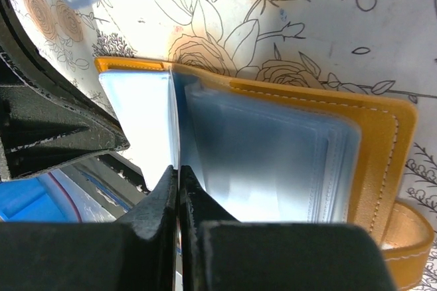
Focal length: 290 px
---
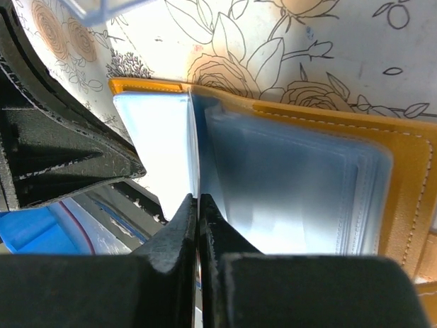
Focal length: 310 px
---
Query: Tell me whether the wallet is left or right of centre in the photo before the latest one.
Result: Right
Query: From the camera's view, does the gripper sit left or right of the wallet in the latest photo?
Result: Left
